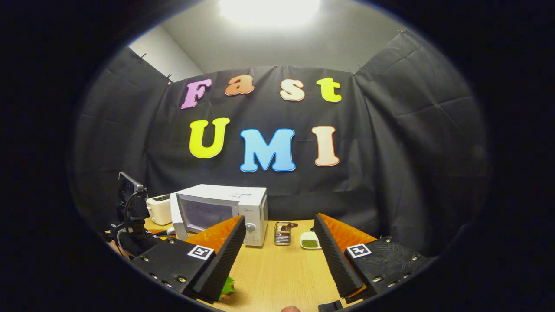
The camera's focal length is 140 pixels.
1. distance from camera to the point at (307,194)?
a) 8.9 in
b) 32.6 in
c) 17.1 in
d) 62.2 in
b
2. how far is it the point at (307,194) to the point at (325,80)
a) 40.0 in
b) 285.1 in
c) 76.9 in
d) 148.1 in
a
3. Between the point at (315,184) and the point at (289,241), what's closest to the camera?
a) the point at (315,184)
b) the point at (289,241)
b
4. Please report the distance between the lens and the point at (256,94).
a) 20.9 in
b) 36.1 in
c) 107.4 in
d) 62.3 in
b
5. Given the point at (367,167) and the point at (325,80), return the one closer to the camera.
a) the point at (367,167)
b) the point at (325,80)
a
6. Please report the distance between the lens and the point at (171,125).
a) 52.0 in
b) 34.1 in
b
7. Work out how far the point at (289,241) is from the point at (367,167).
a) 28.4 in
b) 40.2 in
a
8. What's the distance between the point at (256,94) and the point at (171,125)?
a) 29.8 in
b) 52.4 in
a
